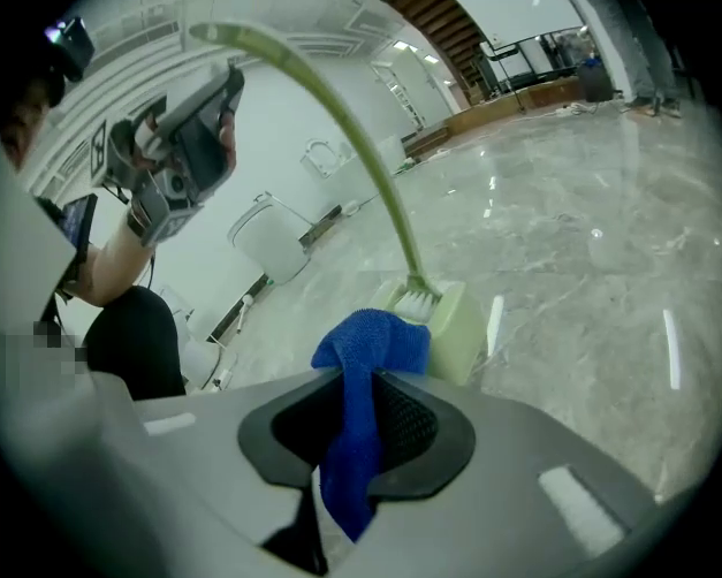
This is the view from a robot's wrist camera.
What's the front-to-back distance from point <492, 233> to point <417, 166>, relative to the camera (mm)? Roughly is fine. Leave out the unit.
1080

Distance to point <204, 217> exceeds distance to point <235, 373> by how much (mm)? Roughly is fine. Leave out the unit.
646

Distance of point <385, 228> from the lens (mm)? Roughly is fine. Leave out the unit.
683

